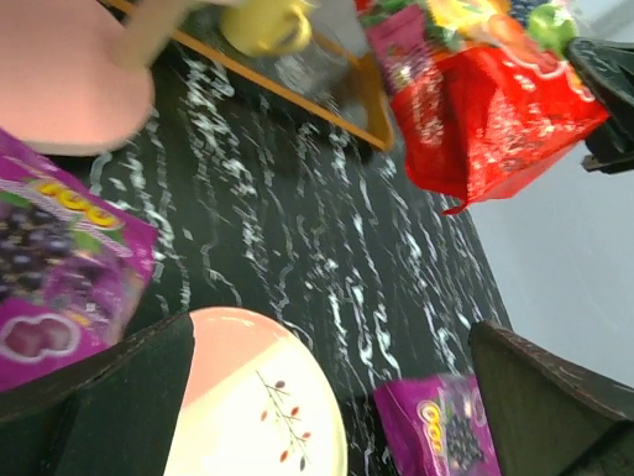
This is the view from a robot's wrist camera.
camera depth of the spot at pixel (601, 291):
79.0 cm.
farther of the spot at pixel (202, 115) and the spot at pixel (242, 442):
The spot at pixel (202, 115).
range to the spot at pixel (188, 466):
32.5 cm.
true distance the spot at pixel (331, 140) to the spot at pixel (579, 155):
49.3 cm.
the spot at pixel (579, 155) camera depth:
86.4 cm.
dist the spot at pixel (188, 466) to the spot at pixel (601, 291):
74.1 cm.
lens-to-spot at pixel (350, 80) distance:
77.7 cm.
